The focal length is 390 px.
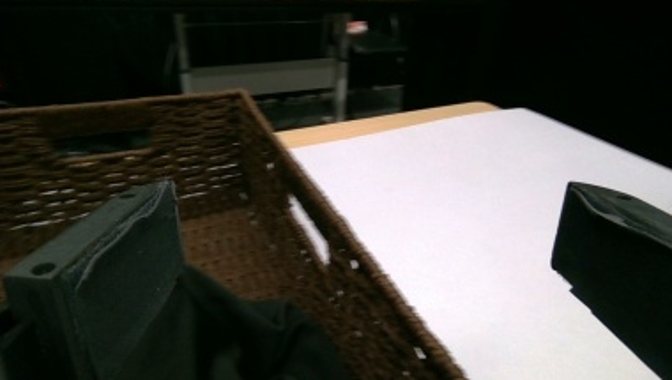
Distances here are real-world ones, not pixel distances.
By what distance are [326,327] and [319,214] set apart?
0.259ft

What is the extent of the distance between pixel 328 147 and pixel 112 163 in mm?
277

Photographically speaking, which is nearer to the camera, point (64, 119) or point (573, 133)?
point (64, 119)

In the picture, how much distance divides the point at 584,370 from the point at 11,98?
2022mm

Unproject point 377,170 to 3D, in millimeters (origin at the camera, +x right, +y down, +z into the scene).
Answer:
(55, -26, 505)

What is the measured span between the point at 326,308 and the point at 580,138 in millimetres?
596

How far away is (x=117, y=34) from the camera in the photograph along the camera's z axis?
153.6cm

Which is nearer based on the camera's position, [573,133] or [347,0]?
[573,133]

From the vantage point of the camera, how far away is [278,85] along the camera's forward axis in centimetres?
182.1

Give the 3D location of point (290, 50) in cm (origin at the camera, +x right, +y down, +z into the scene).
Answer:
(-22.9, -71.1, 195.2)

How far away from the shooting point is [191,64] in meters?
1.768

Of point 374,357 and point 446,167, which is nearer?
point 374,357

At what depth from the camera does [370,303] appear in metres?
0.190

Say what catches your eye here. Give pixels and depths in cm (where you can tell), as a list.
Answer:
- cloth (230,349)
- basket (338,250): 21.4 cm

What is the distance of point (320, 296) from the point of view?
0.254 metres

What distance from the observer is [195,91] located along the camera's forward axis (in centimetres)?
167.1

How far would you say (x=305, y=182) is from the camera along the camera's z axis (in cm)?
24.6

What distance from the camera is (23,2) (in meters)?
0.851
